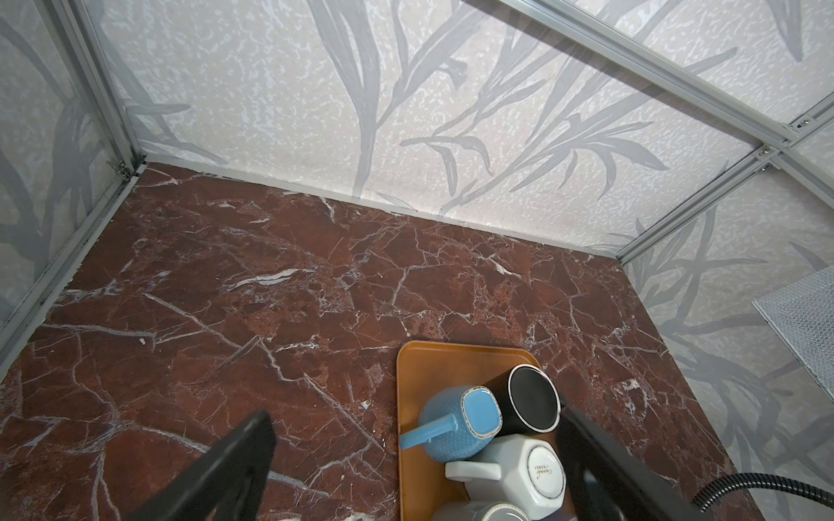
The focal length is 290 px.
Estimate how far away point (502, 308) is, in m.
0.587
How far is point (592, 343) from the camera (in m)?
0.622
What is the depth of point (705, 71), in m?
0.506
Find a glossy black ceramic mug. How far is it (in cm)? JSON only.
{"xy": [525, 393], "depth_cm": 38.6}
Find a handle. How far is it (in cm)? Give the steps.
Pixel: (421, 435)
Endpoints: (399, 443), (456, 420)
Span in the image = sqrt((456 - 399)^2 + (443 - 420)^2) = 61 px
Real span ≈ 7.5 cm
Depth = focal length * real span / span in the image = 290 * 7.5 / 61 = 35.7 cm
